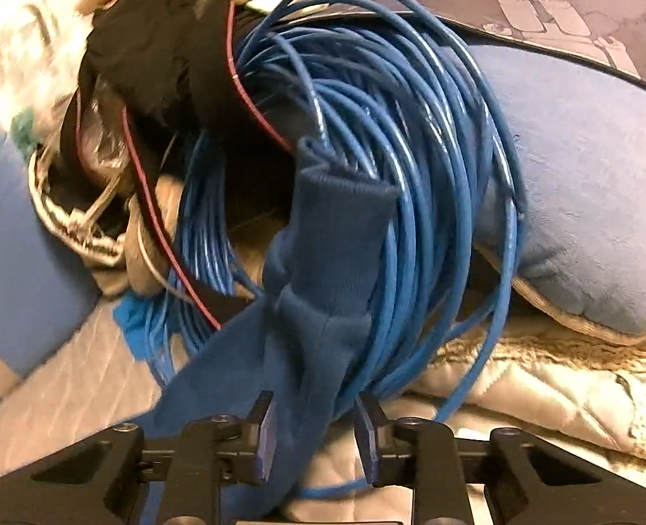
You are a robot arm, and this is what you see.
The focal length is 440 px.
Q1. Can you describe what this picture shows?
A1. A black two-fingered gripper is in front of a coiled blue cable with blue fabric beside it, on a cream quilted cover with blue cushions and other items around.

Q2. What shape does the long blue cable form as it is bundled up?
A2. Looped coils

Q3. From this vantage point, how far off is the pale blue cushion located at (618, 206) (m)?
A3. It's about 0.178 m away.

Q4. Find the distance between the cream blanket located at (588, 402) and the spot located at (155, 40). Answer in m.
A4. The distance is about 0.469 m.

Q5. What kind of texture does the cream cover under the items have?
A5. The cream cover has a quilted texture with stitched lines.

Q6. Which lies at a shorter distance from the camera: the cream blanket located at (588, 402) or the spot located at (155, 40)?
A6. Should be the cream blanket.

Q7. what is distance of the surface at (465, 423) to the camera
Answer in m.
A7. The depth is 0.218 m.

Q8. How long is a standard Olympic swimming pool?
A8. A standard Olympic swimming pool is 50 metres long.

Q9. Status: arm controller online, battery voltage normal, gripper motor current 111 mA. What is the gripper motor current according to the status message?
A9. The gripper motor current is 111 mA.

